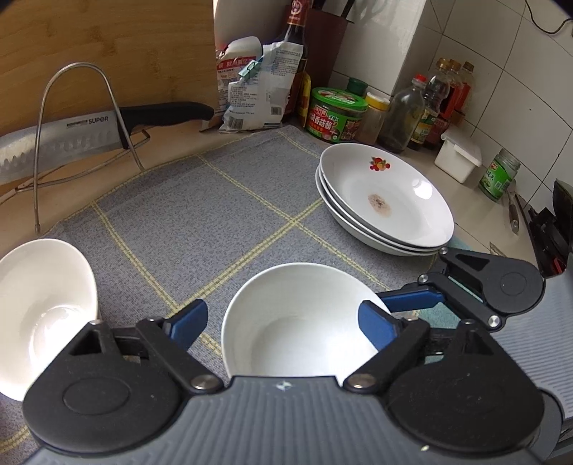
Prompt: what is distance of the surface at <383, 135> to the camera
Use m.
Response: 0.486m.

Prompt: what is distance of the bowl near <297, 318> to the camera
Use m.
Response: 0.176m.

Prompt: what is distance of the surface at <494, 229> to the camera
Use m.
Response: 0.406m.

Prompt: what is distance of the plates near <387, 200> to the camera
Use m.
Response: 0.316m.

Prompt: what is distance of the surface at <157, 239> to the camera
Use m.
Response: 0.221m.

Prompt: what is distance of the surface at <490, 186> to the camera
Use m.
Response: 0.498m.

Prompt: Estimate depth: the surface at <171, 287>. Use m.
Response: 0.194m.

